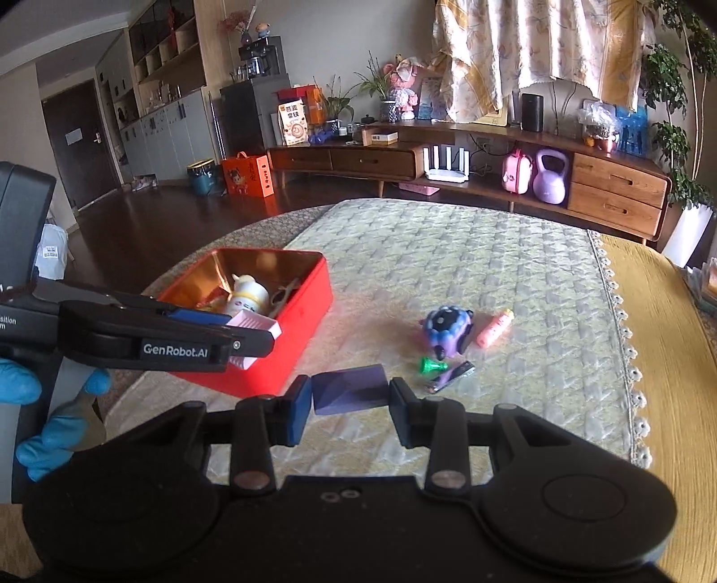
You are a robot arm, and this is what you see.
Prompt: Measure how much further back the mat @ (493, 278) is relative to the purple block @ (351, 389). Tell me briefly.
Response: 285 millimetres, approximately.

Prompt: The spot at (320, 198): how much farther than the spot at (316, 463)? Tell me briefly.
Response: Around 1846 millimetres deeper.

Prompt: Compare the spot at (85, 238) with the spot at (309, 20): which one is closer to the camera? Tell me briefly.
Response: Looks like the spot at (309, 20).

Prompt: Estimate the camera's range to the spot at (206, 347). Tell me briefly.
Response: 150 millimetres or so.

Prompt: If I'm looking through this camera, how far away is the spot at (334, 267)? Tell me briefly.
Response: The spot at (334, 267) sits about 492 millimetres away.

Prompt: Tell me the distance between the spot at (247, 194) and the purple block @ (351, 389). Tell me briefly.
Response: About 2578 millimetres apart.

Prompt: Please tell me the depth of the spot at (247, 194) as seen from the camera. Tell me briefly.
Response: Somewhere near 2415 millimetres.

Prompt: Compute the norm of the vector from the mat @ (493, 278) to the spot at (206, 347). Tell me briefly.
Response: Roughly 385 millimetres.

